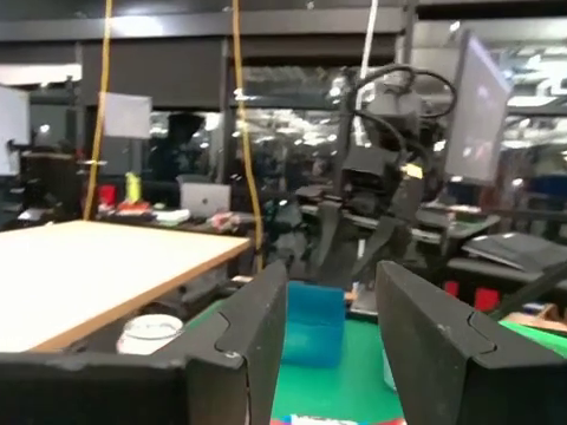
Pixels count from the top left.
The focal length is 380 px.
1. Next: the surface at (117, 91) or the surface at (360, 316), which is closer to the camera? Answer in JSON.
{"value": "surface at (360, 316)"}
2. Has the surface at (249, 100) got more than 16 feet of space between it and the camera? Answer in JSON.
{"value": false}
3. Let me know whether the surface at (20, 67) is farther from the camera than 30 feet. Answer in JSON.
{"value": false}
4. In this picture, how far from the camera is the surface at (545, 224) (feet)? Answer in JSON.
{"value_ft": 10.0}
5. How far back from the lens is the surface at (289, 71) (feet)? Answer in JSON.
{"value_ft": 11.0}
